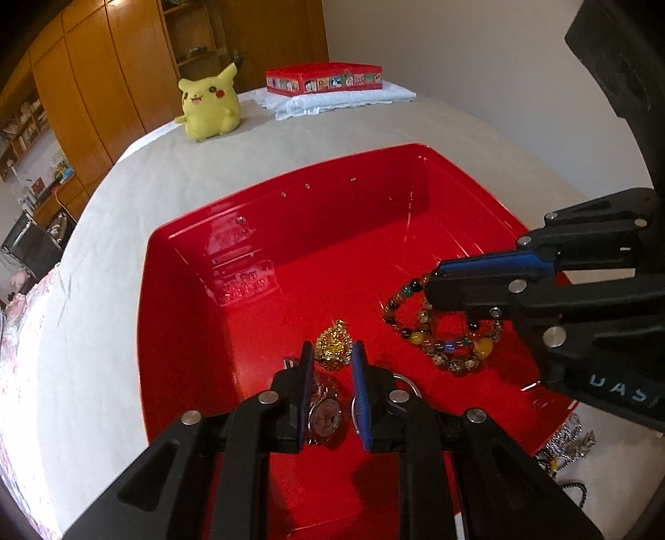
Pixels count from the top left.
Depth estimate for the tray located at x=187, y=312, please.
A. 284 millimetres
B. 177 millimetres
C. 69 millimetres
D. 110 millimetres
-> B. 177 millimetres
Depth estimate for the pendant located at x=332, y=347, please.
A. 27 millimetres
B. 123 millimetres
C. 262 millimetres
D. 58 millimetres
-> B. 123 millimetres
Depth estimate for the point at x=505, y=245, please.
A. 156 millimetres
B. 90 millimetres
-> A. 156 millimetres
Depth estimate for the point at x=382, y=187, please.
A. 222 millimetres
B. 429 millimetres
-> A. 222 millimetres
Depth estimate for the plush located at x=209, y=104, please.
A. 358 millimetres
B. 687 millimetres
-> A. 358 millimetres
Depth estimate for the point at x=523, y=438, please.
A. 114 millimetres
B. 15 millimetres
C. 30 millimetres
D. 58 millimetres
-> A. 114 millimetres
